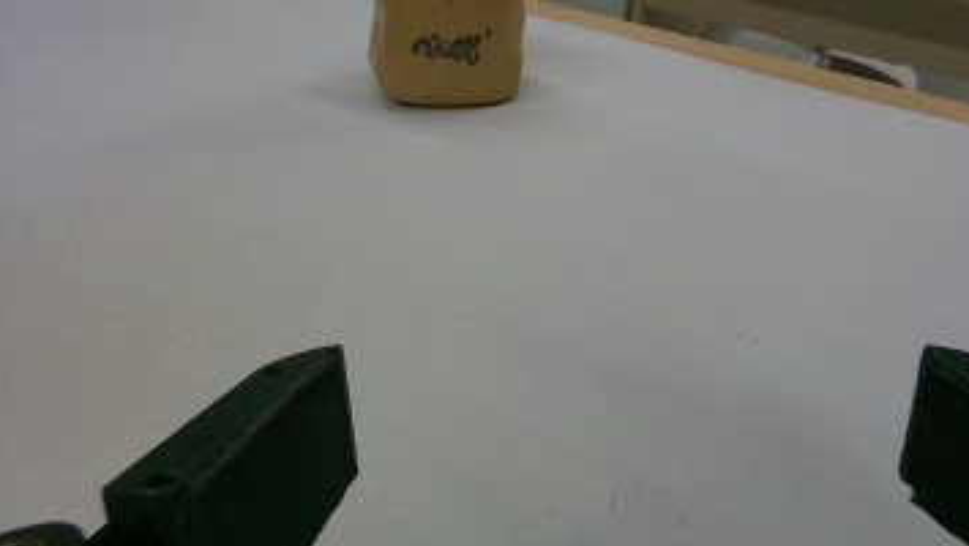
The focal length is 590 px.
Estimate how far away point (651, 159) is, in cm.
28.5
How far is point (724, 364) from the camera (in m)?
0.193
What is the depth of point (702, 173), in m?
0.278
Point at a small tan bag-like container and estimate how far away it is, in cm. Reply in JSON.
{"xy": [446, 42], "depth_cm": 28.5}
